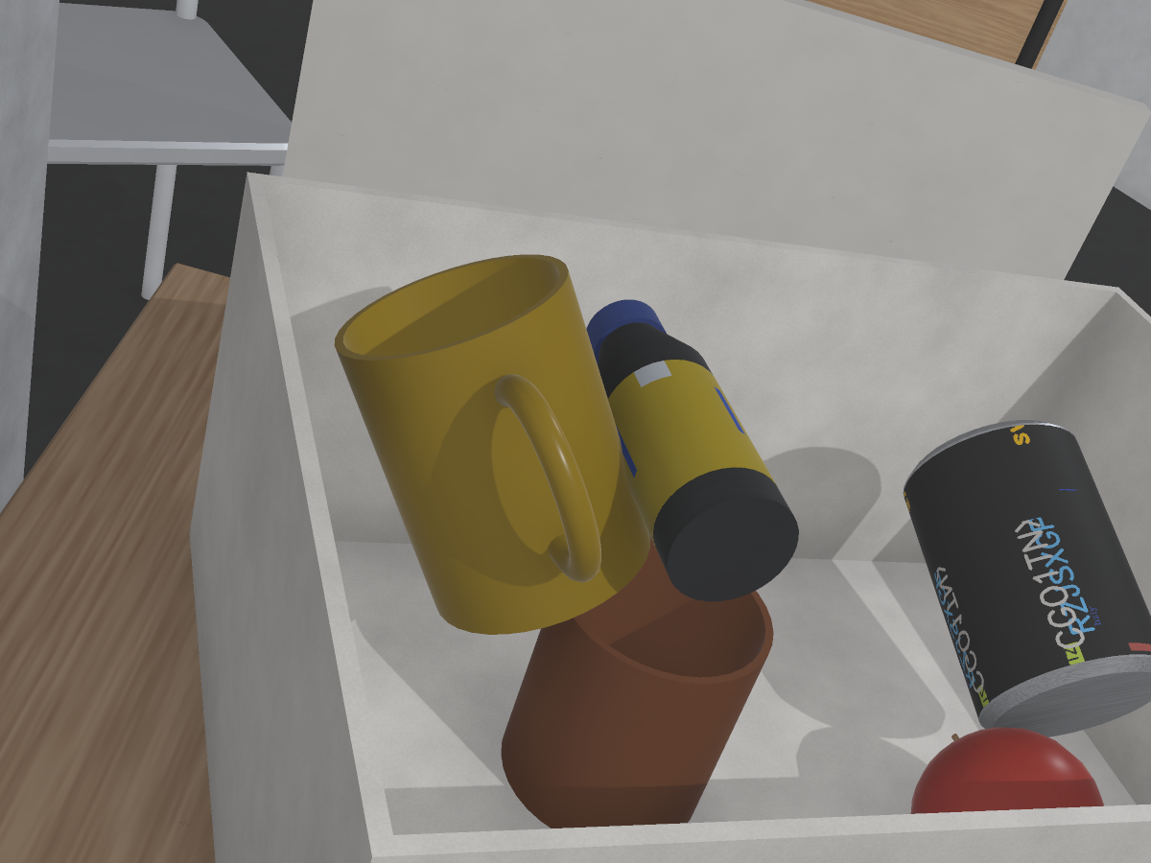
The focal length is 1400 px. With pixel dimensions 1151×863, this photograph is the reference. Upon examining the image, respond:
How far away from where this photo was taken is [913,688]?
2.098 feet

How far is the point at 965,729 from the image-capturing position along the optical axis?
0.625 m

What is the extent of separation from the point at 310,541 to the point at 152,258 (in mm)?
1924

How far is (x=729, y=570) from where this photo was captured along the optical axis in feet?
1.493

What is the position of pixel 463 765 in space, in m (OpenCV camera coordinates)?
(-0.042, 0.126, 0.527)

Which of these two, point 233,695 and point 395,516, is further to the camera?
point 395,516

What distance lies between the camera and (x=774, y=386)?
0.627 metres

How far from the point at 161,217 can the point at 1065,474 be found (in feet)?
5.929

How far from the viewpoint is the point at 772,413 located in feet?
2.087

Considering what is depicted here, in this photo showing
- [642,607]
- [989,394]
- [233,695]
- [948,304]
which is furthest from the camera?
[989,394]

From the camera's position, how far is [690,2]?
3.398 ft

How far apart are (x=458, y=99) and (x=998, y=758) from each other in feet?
2.393

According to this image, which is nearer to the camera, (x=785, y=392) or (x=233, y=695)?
(x=233, y=695)

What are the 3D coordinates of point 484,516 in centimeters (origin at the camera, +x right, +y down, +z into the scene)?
(-2.9, 2.7, 44.9)

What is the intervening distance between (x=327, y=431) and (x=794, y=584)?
0.244 m

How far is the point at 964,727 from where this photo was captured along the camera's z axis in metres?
0.626

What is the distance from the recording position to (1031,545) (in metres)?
0.534
